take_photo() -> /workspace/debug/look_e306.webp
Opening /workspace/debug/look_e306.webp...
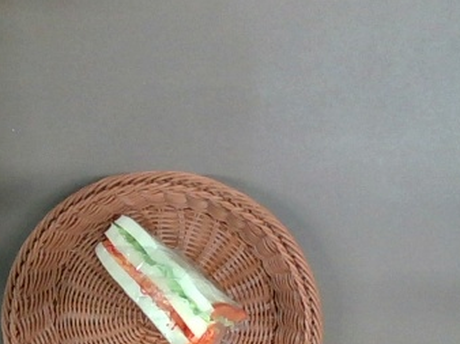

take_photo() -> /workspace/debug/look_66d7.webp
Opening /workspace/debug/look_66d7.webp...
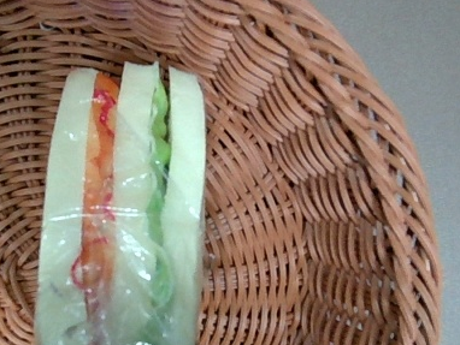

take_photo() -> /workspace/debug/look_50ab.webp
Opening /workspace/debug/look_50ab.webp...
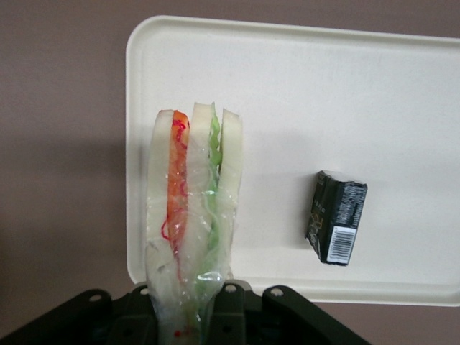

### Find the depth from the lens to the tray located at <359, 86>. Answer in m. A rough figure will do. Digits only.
0.27

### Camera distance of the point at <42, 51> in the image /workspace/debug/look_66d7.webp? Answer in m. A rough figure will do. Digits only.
0.19

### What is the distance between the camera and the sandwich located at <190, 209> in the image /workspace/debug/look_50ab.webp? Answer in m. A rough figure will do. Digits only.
0.13

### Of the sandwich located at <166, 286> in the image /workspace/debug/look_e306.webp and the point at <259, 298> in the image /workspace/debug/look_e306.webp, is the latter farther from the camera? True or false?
True

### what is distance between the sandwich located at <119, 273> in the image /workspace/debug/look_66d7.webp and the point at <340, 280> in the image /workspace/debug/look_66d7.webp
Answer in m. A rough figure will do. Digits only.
0.10

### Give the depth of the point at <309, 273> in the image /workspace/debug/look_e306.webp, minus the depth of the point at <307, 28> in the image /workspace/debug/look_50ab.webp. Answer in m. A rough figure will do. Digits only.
0.21

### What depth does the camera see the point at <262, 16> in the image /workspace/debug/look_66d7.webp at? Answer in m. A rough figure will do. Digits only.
0.15

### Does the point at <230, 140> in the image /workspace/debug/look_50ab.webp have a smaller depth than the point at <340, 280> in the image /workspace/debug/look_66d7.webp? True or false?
True

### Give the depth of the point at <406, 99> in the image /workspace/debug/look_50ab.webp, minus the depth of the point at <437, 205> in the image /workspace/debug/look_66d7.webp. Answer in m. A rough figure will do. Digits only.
0.04

